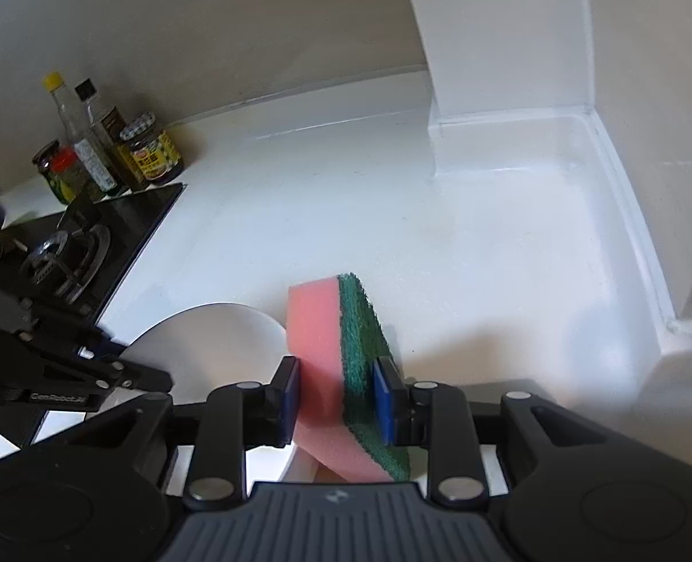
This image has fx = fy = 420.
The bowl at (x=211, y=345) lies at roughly 270 mm from the camera.
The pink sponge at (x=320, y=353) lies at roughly 140 mm from the camera.
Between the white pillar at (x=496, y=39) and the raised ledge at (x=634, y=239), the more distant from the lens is the white pillar.
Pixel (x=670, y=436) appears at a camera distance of 182 mm.
